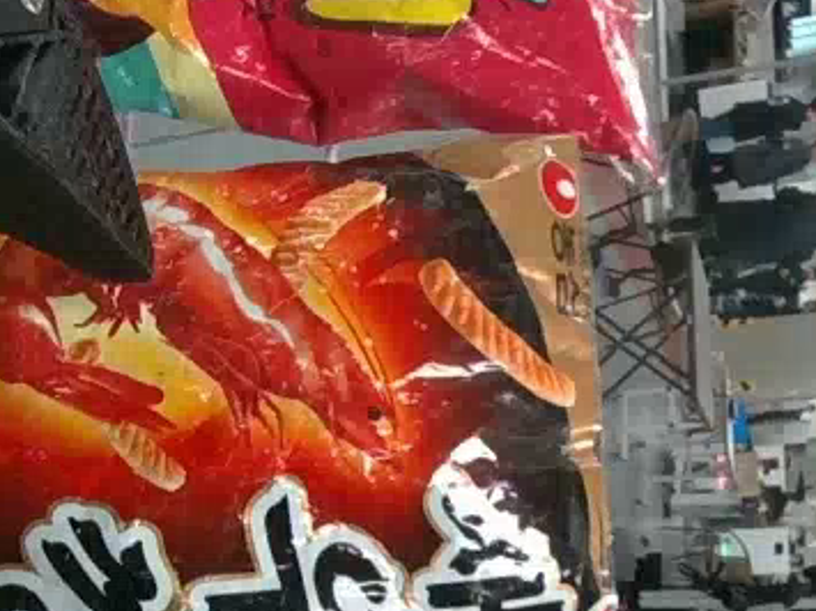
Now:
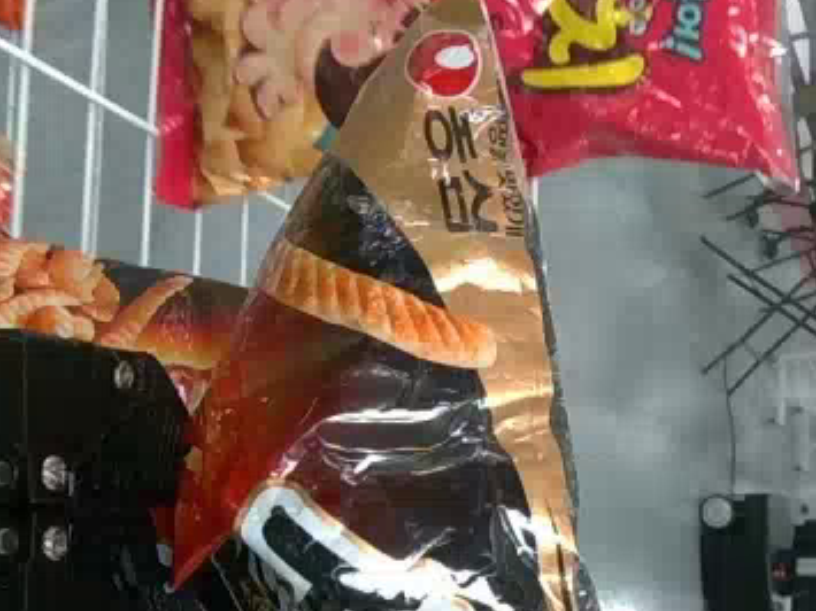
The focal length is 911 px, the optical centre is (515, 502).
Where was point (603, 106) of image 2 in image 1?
[416, 52]
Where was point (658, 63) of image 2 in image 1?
[489, 2]
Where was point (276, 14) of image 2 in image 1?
out of view
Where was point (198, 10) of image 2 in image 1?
out of view
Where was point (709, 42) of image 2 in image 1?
out of view
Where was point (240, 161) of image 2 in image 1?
out of view
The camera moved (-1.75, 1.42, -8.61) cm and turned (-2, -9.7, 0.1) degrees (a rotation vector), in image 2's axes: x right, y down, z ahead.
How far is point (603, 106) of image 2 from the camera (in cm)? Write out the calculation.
Same point in image 1: (416, 52)
Lens distortion: small
With the camera's turn undone = (416, 52) rotated by (2, 9.7, -0.1) degrees = (569, 14)
Disparity in y = 14 − 106 = -92 px
Pixels from centre = 14 − 502 = -488 px
Depth = (focal length × move down − pixels from centre × move ahead) ÷ disparity = (911 × 1.42 − (-488) × (-8.61)) ÷ (-92) = (1293.62 − 4201.68) ÷ (-92) = -2908.06 ÷ (-92) = 31.6 cm
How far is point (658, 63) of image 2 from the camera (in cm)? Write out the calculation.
Same point in image 1: (489, 2)
Lens distortion: small
With the camera's turn undone = (489, 2) rotated by (2, 9.7, -0.1) degrees = (644, -45)
Disparity in y = -45 − 63 = -108 px
Pixels from centre = -45 − 502 = -547 px
Depth = (focal length × move down − pixels from centre × move ahead) ÷ disparity = (911 × 1.42 − (-547) × (-8.61)) ÷ (-108) = (1293.62 − 4709.67) ÷ (-108) = -3416.05 ÷ (-108) = 31.6 cm
